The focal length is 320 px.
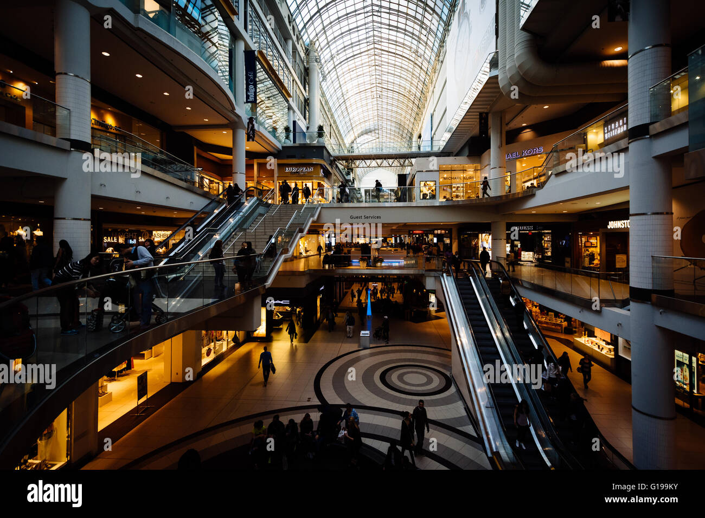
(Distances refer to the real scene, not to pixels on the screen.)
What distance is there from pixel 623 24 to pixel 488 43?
6.74m

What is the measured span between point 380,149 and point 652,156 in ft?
85.1

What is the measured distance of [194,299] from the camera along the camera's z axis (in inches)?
300

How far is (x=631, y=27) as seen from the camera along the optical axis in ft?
23.8

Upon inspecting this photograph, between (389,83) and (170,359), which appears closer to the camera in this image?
(170,359)

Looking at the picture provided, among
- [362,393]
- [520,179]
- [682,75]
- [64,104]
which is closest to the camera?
[682,75]

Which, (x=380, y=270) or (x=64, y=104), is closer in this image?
(x=64, y=104)

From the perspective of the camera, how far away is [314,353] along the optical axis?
16562mm

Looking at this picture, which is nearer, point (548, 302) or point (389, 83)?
point (548, 302)

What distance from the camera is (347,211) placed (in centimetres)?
2016

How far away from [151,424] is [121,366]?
542cm

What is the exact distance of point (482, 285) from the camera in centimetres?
1355

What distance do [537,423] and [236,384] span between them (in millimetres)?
10696

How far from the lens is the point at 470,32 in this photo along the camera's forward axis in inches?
741

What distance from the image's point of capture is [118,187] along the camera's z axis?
10359 mm

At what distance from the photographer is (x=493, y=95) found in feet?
51.0

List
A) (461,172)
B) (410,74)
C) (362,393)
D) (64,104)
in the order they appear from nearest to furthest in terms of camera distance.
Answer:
(64,104), (362,393), (461,172), (410,74)

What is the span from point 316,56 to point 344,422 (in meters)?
41.8

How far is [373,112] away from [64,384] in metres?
76.5

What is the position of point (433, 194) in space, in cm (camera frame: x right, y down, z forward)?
(487, -392, 1948)

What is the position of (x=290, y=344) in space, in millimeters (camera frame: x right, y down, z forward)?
(-3484, 4823, 18062)

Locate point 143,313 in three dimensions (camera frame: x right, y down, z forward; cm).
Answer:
(-385, 100, 592)

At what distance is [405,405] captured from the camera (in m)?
11.2
